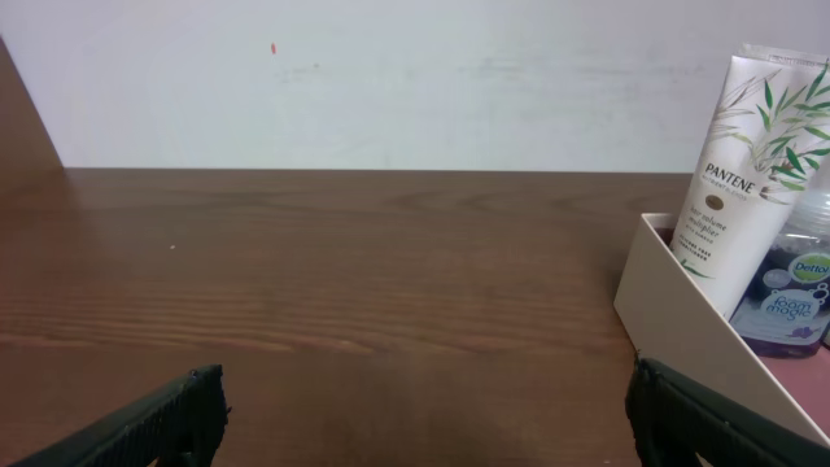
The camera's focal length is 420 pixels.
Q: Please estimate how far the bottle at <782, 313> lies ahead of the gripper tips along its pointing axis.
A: 167 mm
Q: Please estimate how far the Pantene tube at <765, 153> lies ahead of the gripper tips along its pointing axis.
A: 153 mm
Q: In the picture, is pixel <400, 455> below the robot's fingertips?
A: yes
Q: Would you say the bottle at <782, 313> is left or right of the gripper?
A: right
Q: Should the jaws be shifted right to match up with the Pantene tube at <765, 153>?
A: yes
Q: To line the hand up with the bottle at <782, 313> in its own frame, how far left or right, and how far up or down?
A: 254 mm to the right / 105 mm down
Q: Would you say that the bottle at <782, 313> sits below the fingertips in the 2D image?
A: no
